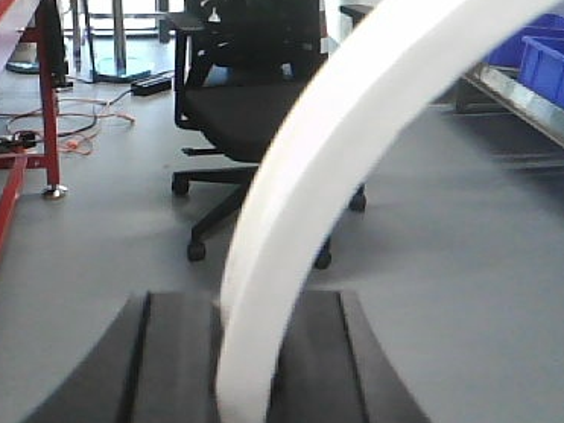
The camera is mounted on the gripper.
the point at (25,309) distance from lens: 74.8in
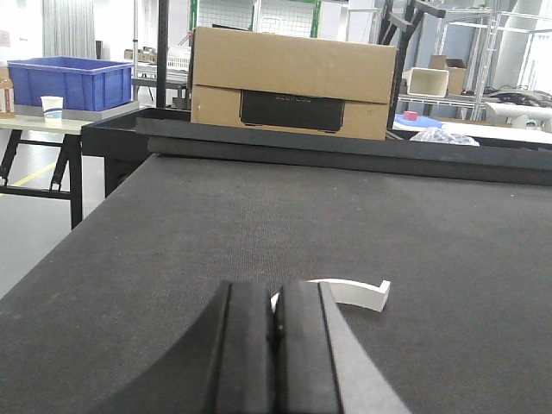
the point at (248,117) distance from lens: 37.5in
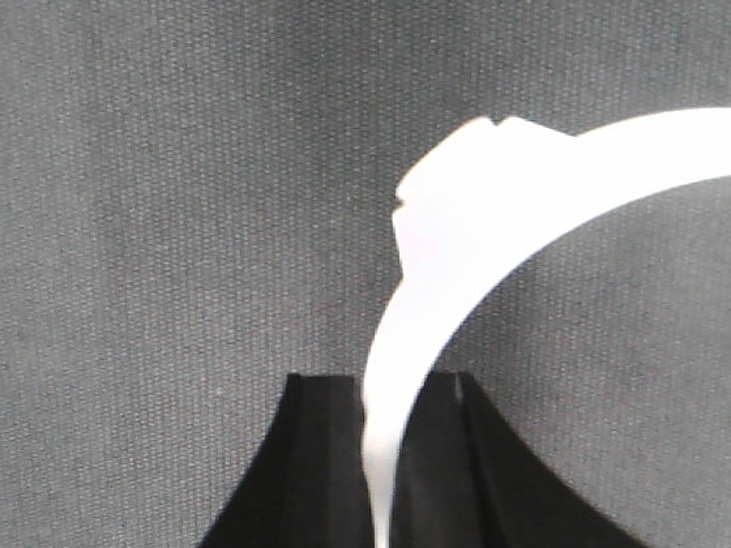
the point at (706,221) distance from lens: 7.0in
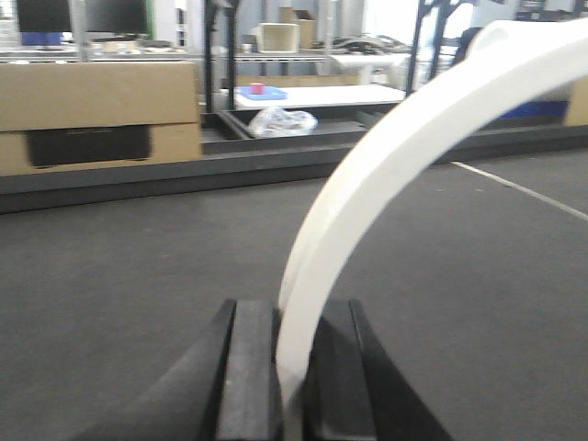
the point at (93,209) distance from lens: 36.7in
